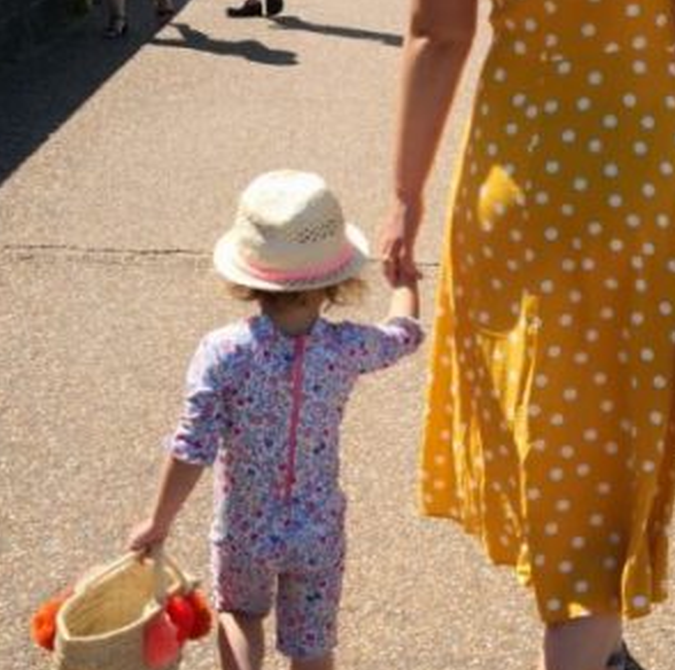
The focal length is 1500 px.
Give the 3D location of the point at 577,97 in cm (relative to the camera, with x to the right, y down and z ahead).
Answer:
(40, -39, 246)

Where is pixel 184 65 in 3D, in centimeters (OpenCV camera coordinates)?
(-88, -156, 875)

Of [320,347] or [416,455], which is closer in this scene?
[320,347]

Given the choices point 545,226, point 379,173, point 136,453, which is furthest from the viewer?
point 379,173

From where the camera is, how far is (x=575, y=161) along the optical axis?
8.06ft

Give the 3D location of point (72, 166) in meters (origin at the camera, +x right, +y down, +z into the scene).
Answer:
(-1.15, -0.74, 6.69)

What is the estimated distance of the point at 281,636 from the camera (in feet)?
9.15

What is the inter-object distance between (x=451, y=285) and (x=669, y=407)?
45 cm

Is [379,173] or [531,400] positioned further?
[379,173]

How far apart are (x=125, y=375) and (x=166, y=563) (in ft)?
6.13

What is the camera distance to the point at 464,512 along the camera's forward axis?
2804 mm

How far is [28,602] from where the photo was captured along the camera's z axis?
3450mm

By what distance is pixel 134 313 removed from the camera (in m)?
5.09

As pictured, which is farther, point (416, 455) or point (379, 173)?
point (379, 173)

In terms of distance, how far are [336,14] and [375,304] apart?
19.4 ft

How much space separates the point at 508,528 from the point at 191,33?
7482 millimetres

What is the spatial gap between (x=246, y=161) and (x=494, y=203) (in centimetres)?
436

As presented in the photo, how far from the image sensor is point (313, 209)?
8.42 feet

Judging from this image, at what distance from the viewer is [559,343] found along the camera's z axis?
253 cm

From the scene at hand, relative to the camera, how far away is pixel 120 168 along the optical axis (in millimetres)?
6689

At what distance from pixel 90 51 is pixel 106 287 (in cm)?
410

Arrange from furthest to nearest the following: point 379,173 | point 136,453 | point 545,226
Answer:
point 379,173 → point 136,453 → point 545,226

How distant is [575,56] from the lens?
8.06 feet
